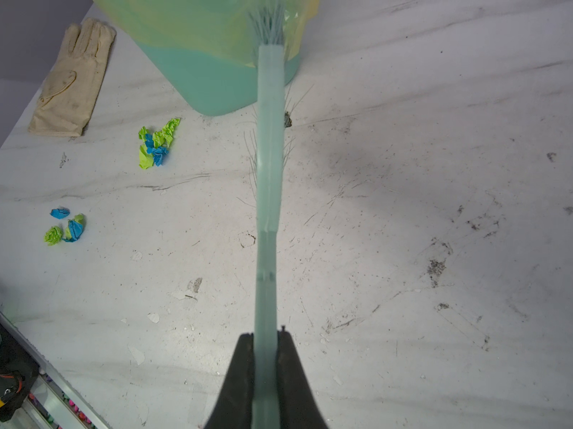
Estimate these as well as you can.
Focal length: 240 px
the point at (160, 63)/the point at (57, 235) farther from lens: The point at (57, 235)
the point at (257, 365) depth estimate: 78 millimeters
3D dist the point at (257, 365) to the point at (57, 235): 441 millimeters
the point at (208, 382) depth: 279 millimeters
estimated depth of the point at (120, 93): 406 millimeters
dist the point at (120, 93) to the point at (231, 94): 250 millimeters
